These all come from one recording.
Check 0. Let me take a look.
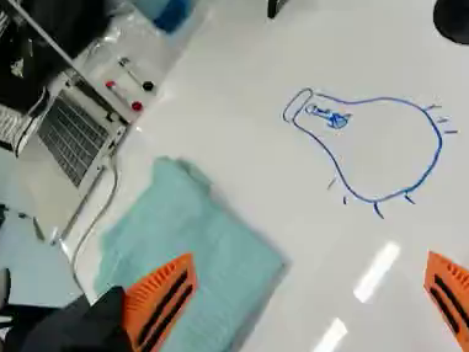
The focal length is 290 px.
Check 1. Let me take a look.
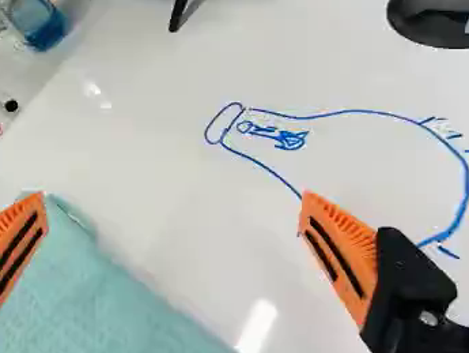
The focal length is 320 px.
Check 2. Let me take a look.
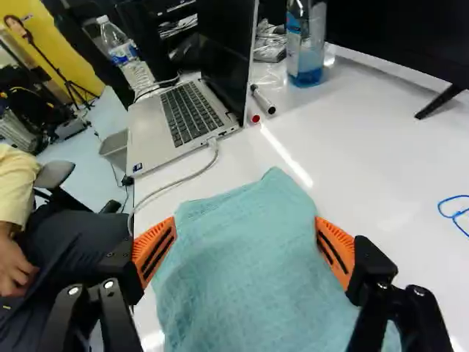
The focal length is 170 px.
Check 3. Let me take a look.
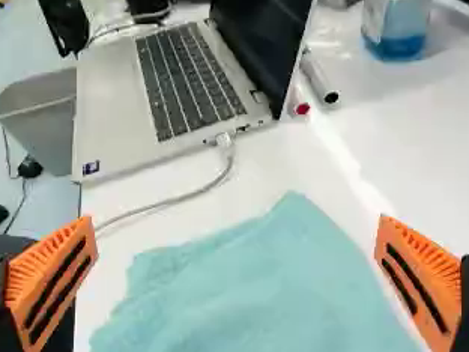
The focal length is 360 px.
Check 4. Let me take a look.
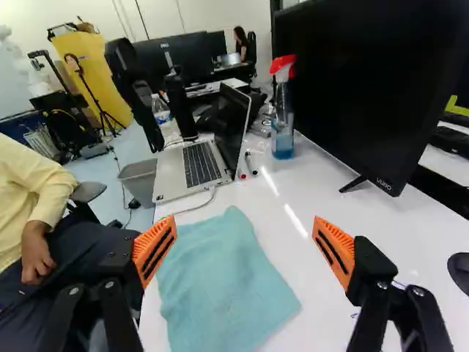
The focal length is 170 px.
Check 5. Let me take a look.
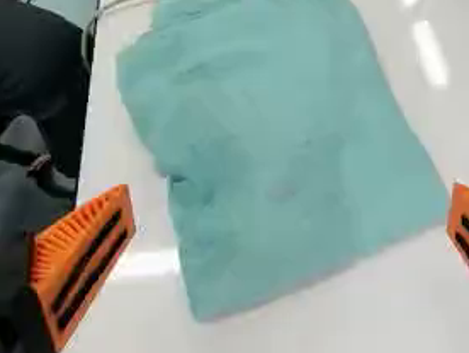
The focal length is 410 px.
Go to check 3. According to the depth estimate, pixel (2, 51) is two hundred fifty-nine centimetres from the camera.
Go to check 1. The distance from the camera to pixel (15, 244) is fourteen centimetres.
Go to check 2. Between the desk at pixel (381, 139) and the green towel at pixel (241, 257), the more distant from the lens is the desk.
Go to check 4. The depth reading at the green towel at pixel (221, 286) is twenty-six centimetres.
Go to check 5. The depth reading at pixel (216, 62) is thirty centimetres.
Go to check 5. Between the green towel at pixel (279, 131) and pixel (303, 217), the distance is six centimetres.
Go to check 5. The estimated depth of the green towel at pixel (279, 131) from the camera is twenty-seven centimetres.
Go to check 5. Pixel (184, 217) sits twenty-seven centimetres from the camera.
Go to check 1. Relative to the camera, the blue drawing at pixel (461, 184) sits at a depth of twenty-one centimetres.
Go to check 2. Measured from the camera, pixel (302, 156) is twenty-six centimetres away.
